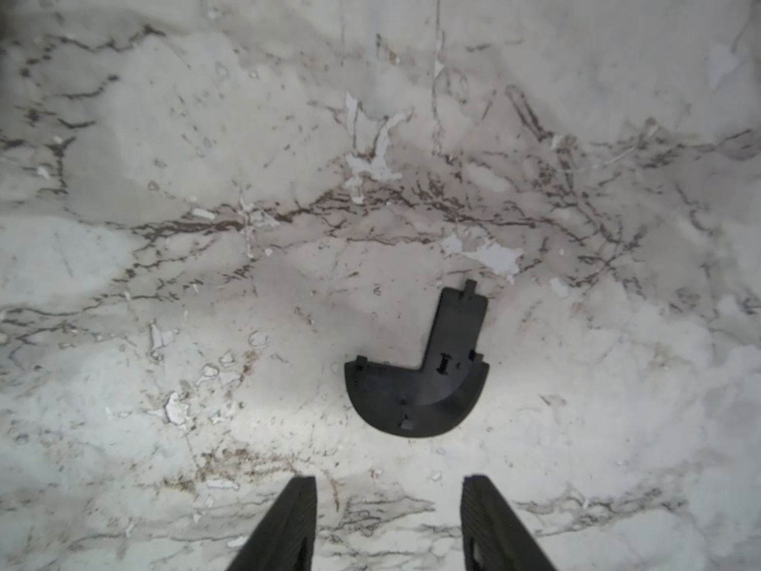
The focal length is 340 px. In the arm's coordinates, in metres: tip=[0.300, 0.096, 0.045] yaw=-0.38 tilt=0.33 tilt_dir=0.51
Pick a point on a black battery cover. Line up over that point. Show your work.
Black battery cover: pixel (417, 386)
Spot straight below the gripper: (361, 424)
Offset right in the image ≈ 0.021 m
Offset up in the image ≈ 0.015 m
Image right, in the arm's axes = (cos(yaw), sin(yaw)) = (cos(-0.38), sin(-0.38)) = (0.929, -0.371)
Image up, in the arm's axes = (-sin(yaw), cos(yaw)) = (0.371, 0.929)
Move = offset right × image right + offset up × image up = 0.021 × (0.929, -0.371) + 0.015 × (0.371, 0.929) = (0.025, 0.006) m
Goal = tip + move = (0.300, 0.096) + (0.025, 0.006) = (0.325, 0.102) m
Distance to move = √(0.025² + 0.006²) = 0.026 m
Lined up to begin with (within 0.02 m)? 0.026 ≥ 0.02, so no
